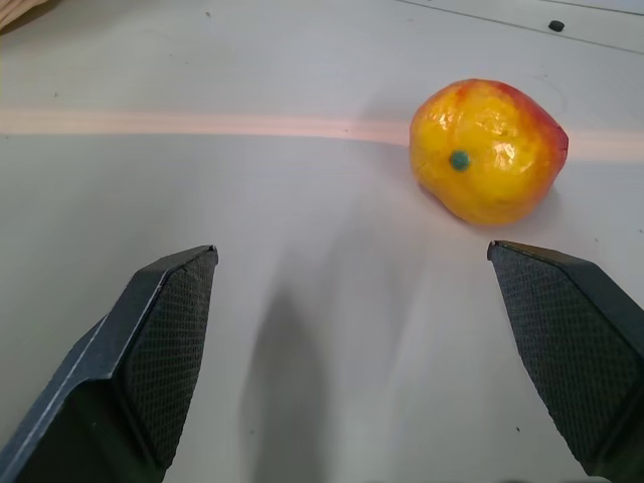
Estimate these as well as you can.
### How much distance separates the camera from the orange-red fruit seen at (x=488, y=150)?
~14.5cm

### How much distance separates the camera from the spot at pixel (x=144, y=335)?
~6.3cm

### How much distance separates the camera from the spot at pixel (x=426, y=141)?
~15.6cm

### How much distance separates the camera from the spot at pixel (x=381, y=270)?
~15.0cm

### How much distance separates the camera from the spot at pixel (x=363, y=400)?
~11.9cm

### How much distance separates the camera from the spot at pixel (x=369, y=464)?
~10.8cm

